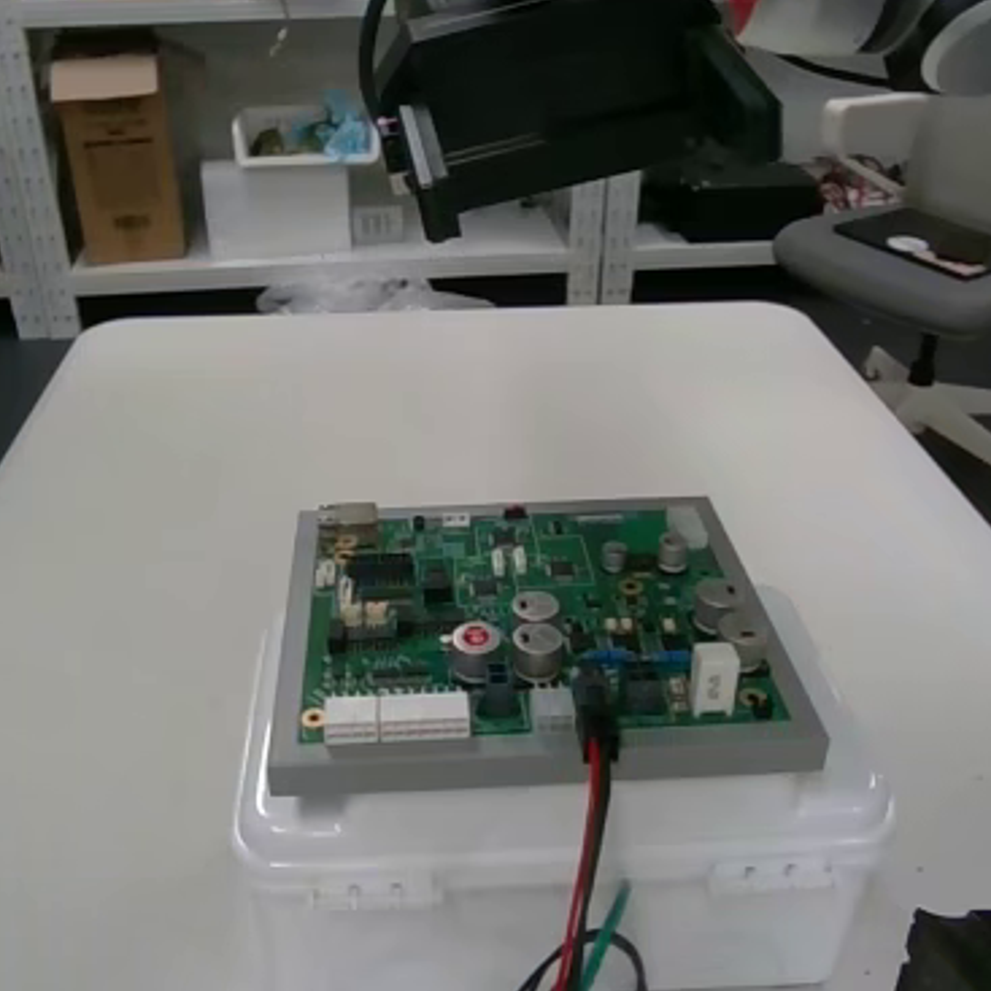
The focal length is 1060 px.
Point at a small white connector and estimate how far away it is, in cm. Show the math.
Pixel: (714, 673)
Endpoints: (714, 644), (714, 714)
Span in the image = 714 − 644 = 70 px
Real span ≈ 2.5 cm
Depth = focal length × real span / span in the image = 1060 × 2.5 / 70 = 37.9 cm
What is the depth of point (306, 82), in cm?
263.9
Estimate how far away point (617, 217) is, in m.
2.598
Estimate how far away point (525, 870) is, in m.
0.382
